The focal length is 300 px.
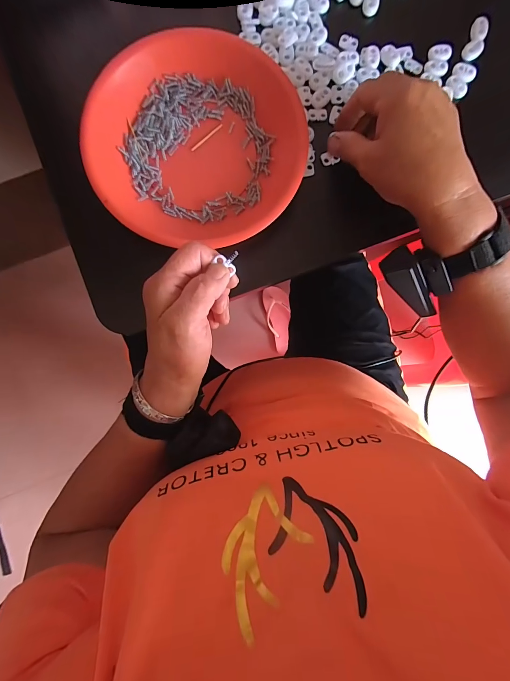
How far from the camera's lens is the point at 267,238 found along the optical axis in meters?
0.413

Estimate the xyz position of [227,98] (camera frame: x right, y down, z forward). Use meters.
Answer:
(-0.027, -0.232, 0.290)

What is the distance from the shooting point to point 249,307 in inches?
40.00

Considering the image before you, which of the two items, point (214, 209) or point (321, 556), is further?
point (214, 209)

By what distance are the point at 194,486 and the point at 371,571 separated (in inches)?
4.68

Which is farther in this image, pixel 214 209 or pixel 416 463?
pixel 214 209

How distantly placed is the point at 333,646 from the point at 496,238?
0.934 ft

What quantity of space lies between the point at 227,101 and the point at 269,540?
36.7 cm

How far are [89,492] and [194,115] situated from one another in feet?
1.182

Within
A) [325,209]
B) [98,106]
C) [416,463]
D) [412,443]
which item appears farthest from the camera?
[325,209]

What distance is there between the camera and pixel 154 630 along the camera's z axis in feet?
0.485

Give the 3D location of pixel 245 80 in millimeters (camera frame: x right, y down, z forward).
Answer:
(-9, -244, 284)

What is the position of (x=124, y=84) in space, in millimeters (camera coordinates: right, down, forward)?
(-119, -233, 275)

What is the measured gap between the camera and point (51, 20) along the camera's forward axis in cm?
31.7

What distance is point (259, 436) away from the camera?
9.92 inches

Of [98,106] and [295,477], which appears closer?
[295,477]

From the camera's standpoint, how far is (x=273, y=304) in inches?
39.45

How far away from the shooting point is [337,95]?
0.296 meters

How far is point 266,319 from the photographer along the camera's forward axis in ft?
3.334

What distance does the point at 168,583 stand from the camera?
0.540ft

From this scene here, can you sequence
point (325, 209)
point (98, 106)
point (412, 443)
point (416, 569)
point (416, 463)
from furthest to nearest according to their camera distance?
1. point (325, 209)
2. point (98, 106)
3. point (412, 443)
4. point (416, 463)
5. point (416, 569)

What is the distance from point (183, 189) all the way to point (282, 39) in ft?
0.557
